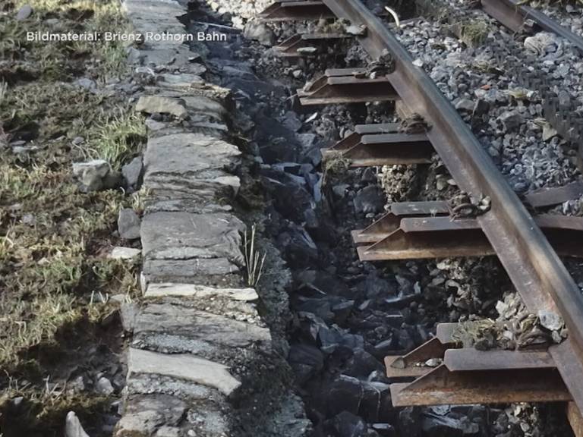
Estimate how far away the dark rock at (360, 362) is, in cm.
365.2
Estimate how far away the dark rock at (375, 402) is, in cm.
343.9
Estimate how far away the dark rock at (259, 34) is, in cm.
734.4
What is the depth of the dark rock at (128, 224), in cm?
389.1
